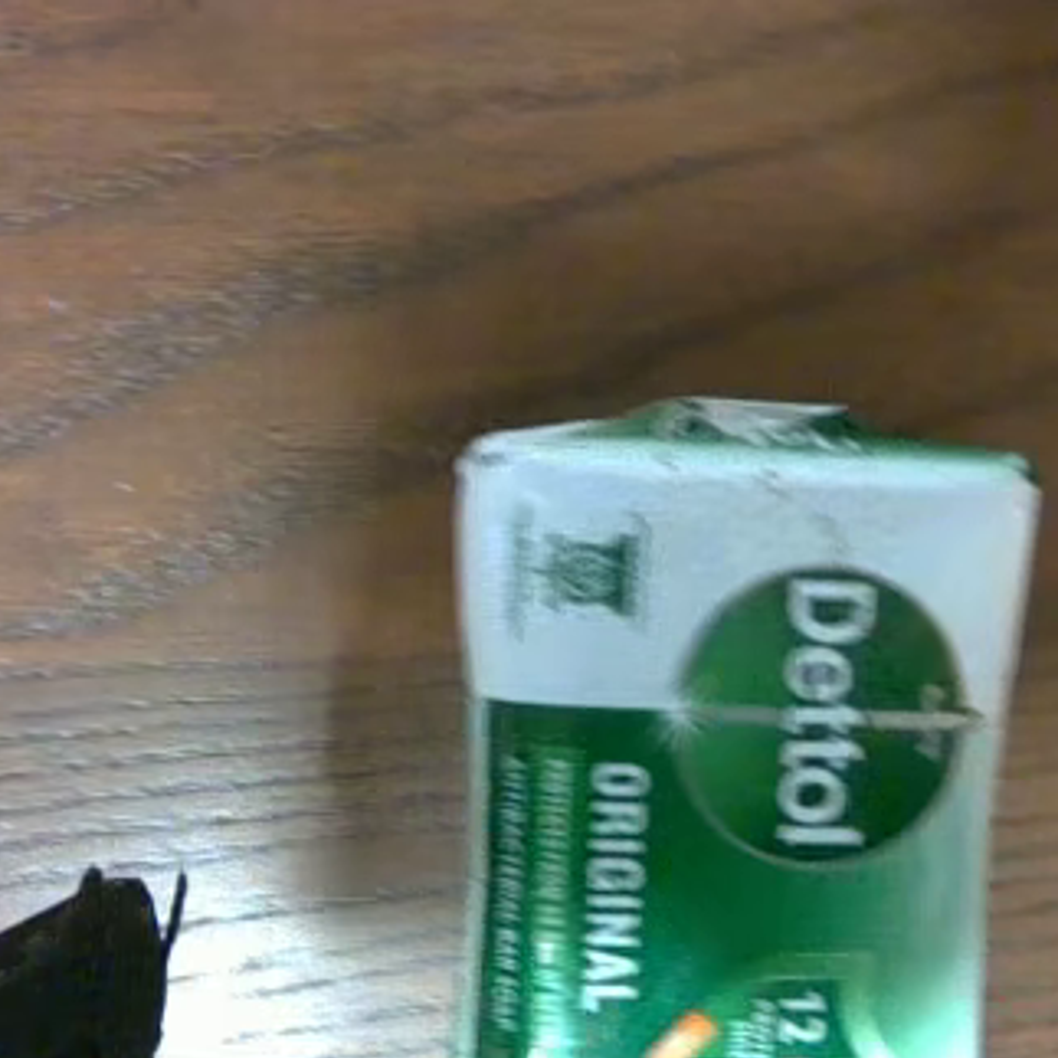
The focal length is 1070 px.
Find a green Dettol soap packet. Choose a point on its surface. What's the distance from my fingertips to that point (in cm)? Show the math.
Where the fingertips would meet: at (679, 975), depth ~ 9.5 cm
Green Dettol soap packet: at (741, 817), depth ~ 9.6 cm
Ahead = object depth - fingertip depth = 9.6 - 9.5 = 0.1 cm
Right of the fingertips ~ 0.6 cm
Down from the fingertips ~ -1.4 cm
Distance = sqrt(ahead**2 + right**2 + down**2) = sqrt(0.1**2 + 0.6**2 + (-1.4)**2) = 1.5 cm
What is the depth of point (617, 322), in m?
0.12
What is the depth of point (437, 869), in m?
0.13
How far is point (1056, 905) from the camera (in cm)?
13.2
